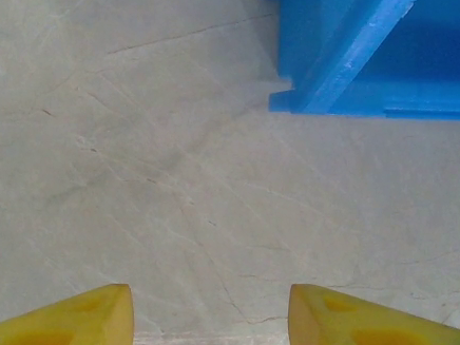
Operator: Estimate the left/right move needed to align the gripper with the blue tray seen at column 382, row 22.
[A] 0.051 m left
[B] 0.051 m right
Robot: [B] 0.051 m right
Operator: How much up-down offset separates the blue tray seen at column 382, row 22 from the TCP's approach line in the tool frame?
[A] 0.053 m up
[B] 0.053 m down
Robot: [A] 0.053 m up
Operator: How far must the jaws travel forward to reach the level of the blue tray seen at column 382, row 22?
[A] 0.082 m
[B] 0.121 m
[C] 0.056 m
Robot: [C] 0.056 m
